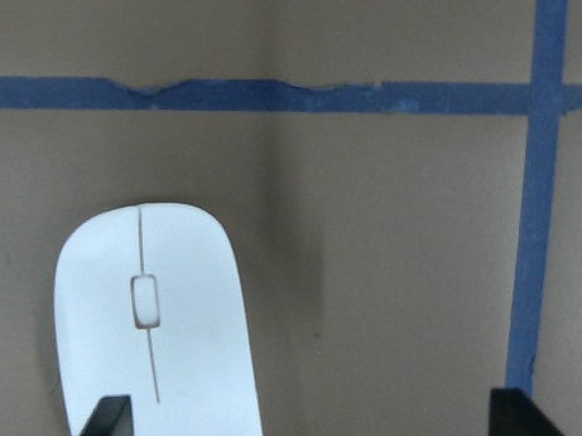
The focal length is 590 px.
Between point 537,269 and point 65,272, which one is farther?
point 537,269

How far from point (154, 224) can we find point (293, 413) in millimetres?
83

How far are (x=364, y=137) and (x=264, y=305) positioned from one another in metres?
0.064

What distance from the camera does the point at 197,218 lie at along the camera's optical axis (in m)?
0.176

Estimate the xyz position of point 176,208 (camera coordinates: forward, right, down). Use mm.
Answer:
(176, -35, -3)

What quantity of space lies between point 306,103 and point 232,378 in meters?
0.087

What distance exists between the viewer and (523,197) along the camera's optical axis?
0.631ft

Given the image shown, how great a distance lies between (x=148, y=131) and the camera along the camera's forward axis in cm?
18.3

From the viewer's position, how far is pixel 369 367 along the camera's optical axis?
20.2cm

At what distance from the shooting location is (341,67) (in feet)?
0.595

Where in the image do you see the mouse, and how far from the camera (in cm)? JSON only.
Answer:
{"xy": [162, 347], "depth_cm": 17.1}

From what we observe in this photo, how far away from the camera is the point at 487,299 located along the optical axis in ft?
0.652

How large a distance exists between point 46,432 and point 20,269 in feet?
0.193

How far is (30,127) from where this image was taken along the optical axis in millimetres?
181

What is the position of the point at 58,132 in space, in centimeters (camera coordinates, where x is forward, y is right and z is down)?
(18.1, -7.3, -2.7)

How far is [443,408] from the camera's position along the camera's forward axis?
0.676 ft

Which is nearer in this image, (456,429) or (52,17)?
(52,17)
